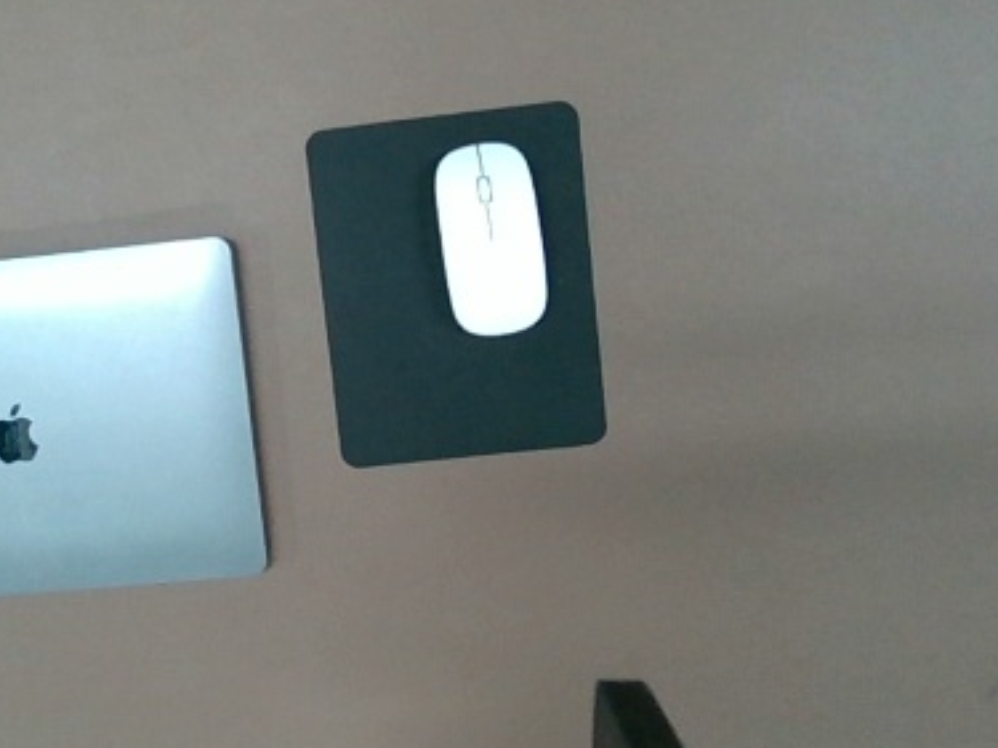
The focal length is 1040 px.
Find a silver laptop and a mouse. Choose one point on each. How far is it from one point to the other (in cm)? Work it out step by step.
Silver laptop: pixel (30, 424), depth ≈ 64.5 cm
Mouse: pixel (485, 187), depth ≈ 60.2 cm
Offset across the image ≈ 31.3 cm
Depth offset = 64.5 - 60.2 = 4.3 cm
Total distance = √(offset across the image² + depth offset²) = √(31.3² + 4.3²) = 31.6 cm
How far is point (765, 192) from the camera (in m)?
0.616
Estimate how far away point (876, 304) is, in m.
0.620
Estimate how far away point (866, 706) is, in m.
0.647
